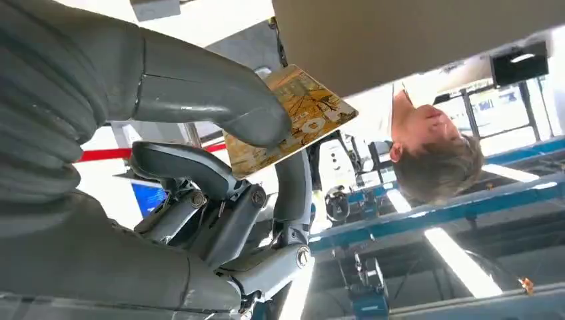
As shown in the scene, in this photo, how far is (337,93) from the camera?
0.317 meters

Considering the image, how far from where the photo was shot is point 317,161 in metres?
2.169

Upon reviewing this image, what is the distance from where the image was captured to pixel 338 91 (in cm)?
31.8
